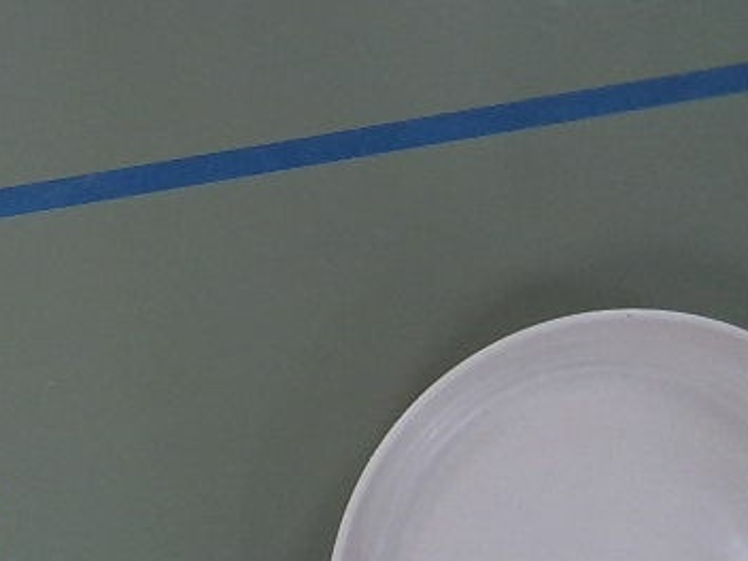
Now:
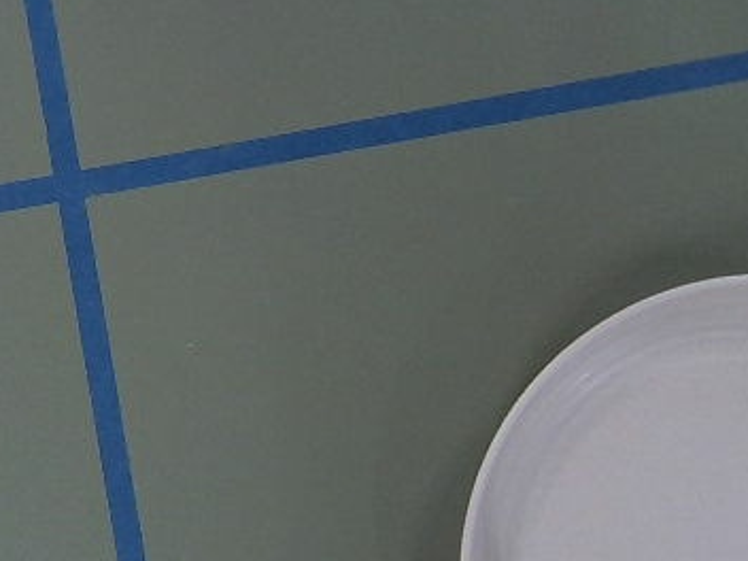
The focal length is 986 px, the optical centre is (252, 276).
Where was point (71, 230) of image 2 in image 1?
out of view
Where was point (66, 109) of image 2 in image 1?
out of view
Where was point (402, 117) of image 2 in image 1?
[270, 148]
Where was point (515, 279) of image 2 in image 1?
[385, 313]
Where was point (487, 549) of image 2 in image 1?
out of view
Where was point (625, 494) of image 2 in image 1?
[497, 533]
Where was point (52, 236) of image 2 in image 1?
out of view
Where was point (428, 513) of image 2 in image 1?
[297, 556]
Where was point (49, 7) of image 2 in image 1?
out of view
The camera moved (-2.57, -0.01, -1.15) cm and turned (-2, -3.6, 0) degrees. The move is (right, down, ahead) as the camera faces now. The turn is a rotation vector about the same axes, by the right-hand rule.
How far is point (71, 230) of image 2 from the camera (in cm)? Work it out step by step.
In image 1: out of view, so can't triangulate
Depth ≈ 36.2 cm
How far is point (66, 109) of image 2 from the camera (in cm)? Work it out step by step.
In image 1: out of view, so can't triangulate
Depth ≈ 36.2 cm
